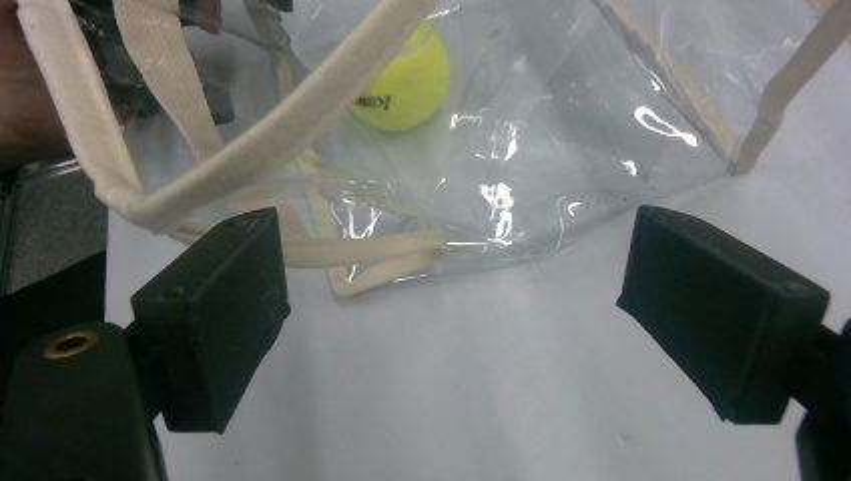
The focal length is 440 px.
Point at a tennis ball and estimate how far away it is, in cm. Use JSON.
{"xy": [400, 101], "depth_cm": 25.7}
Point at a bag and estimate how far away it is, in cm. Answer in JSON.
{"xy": [619, 97], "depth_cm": 28.2}
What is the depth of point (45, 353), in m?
0.06
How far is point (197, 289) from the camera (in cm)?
6.7
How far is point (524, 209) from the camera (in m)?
0.25
